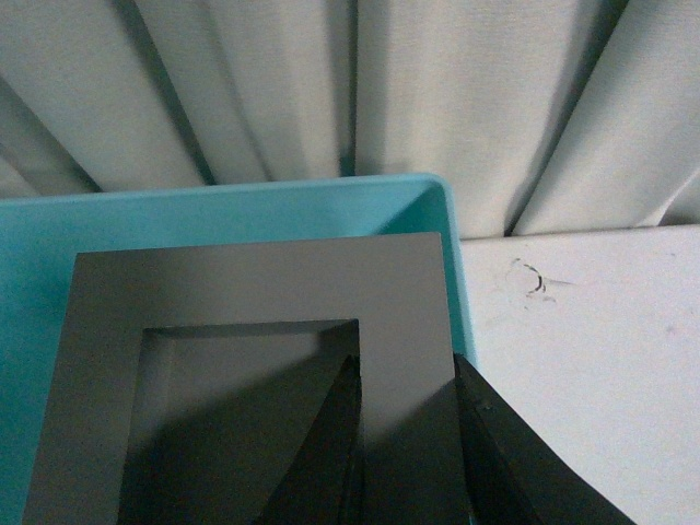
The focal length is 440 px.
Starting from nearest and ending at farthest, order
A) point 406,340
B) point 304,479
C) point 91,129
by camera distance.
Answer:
point 304,479
point 406,340
point 91,129

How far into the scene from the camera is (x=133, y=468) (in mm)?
91

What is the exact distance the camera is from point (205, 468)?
100mm

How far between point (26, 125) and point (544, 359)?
327 millimetres

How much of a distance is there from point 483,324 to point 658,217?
14.9 cm

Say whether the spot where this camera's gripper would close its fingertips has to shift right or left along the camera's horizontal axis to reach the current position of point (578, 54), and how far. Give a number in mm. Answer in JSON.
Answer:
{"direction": "right", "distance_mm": 99}

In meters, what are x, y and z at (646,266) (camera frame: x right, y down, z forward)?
(0.204, -0.001, 0.298)

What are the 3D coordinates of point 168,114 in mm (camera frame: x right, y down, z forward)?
(-93, -78, 221)

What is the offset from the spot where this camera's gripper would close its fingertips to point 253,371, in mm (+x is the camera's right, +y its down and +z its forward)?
(-31, 2, 5)

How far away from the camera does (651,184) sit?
26.9cm

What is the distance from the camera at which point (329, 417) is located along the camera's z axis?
0.08 meters

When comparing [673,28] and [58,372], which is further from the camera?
[673,28]

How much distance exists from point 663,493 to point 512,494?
0.23 metres

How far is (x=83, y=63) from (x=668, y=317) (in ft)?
1.16

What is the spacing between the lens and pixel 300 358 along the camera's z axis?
0.10 metres

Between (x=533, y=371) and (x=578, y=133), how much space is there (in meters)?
0.14

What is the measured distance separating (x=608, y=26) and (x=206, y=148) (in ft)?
0.67

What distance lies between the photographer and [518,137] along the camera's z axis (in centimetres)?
23.9

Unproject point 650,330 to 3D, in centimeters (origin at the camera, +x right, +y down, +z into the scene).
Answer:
(19.0, 4.0, 27.3)

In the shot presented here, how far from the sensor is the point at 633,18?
0.589ft

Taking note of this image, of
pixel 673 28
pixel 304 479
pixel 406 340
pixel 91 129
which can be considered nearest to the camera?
pixel 304 479

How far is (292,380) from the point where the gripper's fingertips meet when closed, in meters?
0.02

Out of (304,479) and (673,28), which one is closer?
(304,479)

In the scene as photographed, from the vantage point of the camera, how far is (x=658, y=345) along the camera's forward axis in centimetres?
26.8

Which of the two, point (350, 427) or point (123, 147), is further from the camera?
point (123, 147)

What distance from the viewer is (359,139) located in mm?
231

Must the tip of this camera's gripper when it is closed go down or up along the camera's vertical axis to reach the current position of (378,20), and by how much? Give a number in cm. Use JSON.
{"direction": "up", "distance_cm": 11.9}
